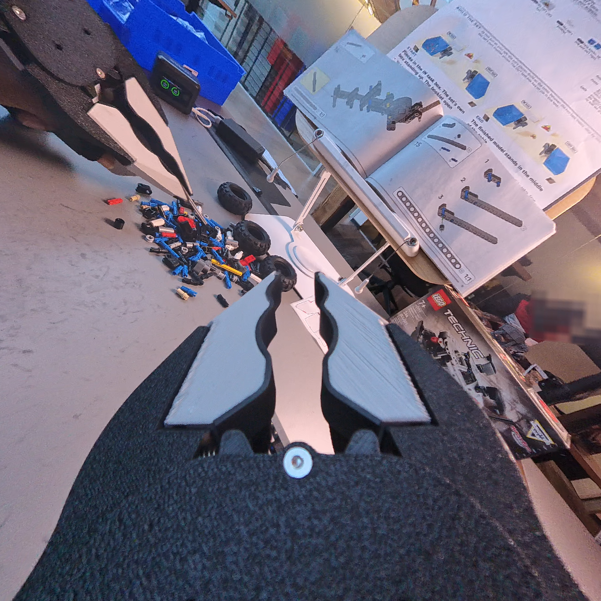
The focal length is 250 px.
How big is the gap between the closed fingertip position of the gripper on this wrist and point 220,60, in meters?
0.701

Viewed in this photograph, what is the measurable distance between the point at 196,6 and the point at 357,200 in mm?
3553

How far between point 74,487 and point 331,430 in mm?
247

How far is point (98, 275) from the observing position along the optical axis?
20.5 cm

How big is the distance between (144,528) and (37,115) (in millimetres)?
307

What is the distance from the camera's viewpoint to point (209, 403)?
0.220 ft

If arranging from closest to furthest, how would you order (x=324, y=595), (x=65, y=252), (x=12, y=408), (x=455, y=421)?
1. (x=324, y=595)
2. (x=455, y=421)
3. (x=12, y=408)
4. (x=65, y=252)

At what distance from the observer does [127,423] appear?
6.2 centimetres

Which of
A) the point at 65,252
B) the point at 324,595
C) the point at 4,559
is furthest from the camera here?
the point at 65,252

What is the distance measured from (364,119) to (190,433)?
1.292 feet

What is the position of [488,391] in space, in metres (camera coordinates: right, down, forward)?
(0.273, 0.133, 0.367)

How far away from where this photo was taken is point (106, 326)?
7.37 inches

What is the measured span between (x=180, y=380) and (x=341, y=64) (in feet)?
1.505

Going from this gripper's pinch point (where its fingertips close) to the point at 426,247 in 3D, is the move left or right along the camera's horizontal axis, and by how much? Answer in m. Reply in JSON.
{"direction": "right", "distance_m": 0.156}

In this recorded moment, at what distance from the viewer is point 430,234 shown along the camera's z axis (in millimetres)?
310

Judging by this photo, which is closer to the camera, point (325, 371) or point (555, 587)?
point (555, 587)

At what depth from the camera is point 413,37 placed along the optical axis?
0.332 m

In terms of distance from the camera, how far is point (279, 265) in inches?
14.32

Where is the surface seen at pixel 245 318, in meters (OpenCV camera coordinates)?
(-0.021, 0.007, 0.099)

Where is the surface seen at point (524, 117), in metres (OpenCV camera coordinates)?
(0.271, -0.221, 0.305)

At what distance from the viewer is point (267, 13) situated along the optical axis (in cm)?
393.7

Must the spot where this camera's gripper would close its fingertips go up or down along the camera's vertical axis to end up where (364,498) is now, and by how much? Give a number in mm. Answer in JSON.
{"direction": "down", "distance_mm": 51}

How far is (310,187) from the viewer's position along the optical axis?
3538 mm

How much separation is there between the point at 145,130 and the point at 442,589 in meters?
0.332

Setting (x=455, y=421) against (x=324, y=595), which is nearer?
(x=324, y=595)

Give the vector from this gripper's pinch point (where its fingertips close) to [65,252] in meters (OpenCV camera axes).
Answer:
(-0.185, -0.023, 0.046)

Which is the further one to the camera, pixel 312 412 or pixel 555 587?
pixel 312 412
